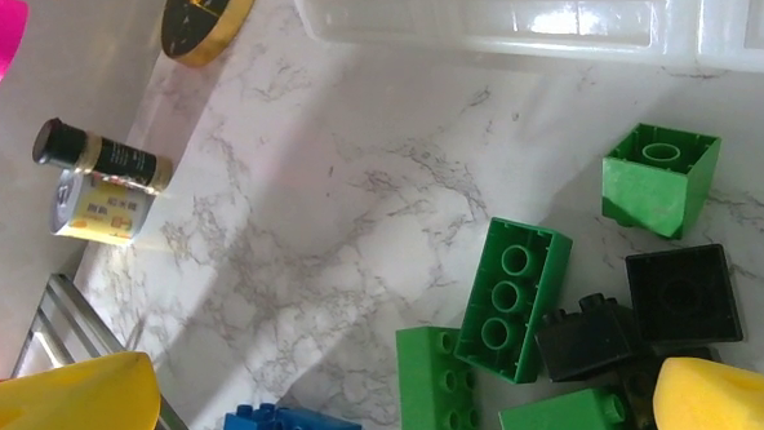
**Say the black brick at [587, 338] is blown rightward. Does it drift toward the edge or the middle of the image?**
the edge

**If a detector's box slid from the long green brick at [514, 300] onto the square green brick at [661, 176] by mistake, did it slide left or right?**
right

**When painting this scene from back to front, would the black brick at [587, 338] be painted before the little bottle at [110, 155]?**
no

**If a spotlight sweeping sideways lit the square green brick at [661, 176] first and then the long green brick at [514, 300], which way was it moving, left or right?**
left

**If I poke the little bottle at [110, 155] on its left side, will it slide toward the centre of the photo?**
yes

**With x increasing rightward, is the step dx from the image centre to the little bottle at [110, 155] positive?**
no

